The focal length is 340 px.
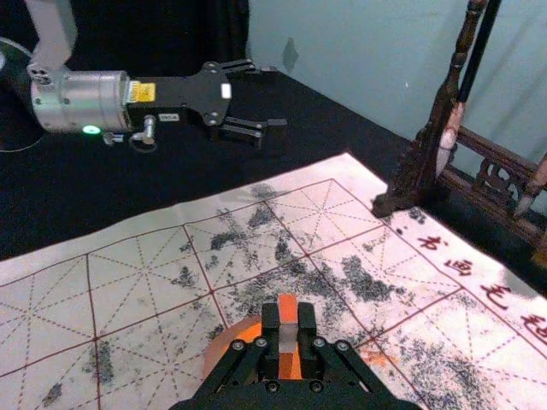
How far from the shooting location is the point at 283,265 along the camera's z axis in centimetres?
32.3

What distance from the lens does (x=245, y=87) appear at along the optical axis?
707 mm

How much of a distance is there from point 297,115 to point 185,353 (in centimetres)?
44.1

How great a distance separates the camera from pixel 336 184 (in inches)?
16.65

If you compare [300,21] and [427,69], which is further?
[300,21]

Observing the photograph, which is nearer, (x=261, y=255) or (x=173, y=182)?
(x=261, y=255)

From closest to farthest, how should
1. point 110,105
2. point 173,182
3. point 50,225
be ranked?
point 110,105 < point 50,225 < point 173,182

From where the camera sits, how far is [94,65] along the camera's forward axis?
2.612ft

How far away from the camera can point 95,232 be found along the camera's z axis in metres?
0.362

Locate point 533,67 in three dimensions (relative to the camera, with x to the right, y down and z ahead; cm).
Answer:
(26.8, -14.0, 34.1)

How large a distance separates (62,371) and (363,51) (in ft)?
1.840

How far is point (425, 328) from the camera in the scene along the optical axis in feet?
0.867

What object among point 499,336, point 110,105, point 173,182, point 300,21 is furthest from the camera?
point 300,21

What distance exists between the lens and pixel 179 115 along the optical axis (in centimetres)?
31.4

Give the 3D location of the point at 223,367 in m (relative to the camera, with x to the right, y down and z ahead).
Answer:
(-0.017, 0.059, 0.121)

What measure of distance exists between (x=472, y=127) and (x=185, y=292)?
1.268 feet

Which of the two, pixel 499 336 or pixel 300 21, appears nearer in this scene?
pixel 499 336

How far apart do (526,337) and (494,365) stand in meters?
0.040

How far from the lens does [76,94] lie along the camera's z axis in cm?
29.0

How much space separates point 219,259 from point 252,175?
0.488ft

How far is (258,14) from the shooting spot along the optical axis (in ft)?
2.649

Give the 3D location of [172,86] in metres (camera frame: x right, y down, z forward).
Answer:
(-0.094, -0.113, 0.318)

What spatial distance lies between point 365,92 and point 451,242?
0.316 metres
